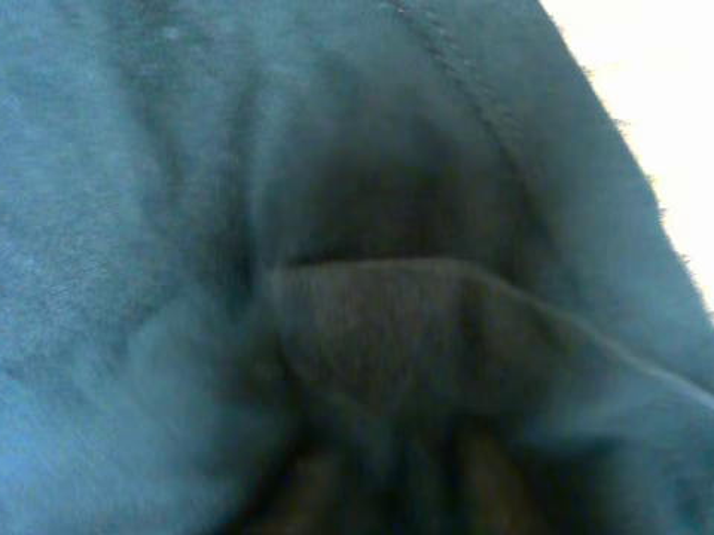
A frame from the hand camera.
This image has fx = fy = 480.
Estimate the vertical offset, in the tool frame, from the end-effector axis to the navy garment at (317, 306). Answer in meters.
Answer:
The gripper should go 0.025 m up.
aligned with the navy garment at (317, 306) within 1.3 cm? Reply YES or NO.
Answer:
NO
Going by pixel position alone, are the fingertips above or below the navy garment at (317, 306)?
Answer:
The fingertips appear below the navy garment at (317, 306) in the shot.
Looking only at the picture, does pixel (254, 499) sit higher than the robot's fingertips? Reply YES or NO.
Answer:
NO.
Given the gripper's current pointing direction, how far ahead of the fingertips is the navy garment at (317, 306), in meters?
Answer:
About 0.010 m along the axis.
